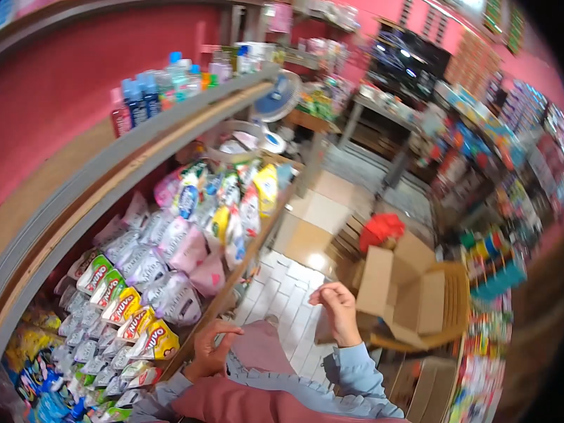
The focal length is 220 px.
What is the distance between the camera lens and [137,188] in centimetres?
57.4

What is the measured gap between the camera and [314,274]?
5.476ft

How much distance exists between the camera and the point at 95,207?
271 mm

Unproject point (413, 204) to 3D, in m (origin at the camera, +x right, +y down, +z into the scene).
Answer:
(1.494, -0.081, 2.123)

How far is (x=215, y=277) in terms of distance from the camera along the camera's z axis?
1.901 ft

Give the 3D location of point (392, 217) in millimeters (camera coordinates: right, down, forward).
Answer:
(842, 43, 1486)

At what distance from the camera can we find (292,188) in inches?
40.26

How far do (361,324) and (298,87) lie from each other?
1.375 m

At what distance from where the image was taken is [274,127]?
177.8cm

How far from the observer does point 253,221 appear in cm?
74.1

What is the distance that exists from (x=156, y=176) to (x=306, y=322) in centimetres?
128.7

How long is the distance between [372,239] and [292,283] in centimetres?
65.8

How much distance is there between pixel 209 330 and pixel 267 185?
22.65 inches

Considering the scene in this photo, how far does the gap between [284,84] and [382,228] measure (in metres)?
1.140

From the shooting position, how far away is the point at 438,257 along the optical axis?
114.3 cm

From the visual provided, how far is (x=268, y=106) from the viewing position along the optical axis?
4.026 feet

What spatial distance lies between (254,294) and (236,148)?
0.944m

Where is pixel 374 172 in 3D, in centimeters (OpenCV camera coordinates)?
(111.5, -45.6, 237.7)
